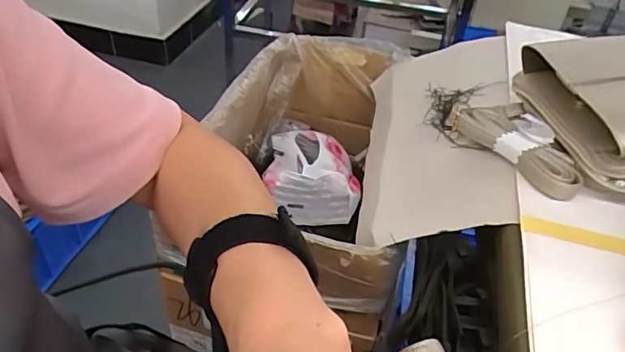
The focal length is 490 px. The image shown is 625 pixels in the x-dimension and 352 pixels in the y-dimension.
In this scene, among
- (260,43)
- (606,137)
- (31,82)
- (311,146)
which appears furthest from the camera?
(260,43)

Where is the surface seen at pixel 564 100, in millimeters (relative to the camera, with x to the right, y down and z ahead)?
(239, -72, 465)

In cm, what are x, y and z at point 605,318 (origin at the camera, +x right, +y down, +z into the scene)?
(18.3, 8.9, 30.6)

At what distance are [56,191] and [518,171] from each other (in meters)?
0.361

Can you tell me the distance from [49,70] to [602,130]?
450 mm

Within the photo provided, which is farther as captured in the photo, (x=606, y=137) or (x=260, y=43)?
(x=260, y=43)

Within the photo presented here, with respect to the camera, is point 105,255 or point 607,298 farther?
point 105,255

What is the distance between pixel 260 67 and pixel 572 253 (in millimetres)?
460

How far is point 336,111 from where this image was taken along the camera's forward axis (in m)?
0.801

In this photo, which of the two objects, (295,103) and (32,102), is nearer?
(32,102)

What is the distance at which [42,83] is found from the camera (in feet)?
0.771

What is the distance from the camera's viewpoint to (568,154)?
1.411ft

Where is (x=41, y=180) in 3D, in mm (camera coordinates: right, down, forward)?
(-144, 2, 261)

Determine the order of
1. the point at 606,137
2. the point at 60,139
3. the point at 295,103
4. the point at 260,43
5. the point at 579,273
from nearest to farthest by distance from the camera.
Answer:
the point at 60,139 < the point at 579,273 < the point at 606,137 < the point at 295,103 < the point at 260,43

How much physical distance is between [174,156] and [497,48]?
0.550 meters

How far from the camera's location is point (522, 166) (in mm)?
431

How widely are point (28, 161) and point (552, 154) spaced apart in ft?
1.307

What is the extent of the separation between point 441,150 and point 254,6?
2.239 metres

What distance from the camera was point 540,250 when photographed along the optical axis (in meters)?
0.362

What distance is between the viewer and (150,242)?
2.083 feet

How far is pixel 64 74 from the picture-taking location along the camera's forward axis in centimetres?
24.5

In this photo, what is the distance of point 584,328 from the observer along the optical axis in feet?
0.989

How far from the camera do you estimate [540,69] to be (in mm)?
507
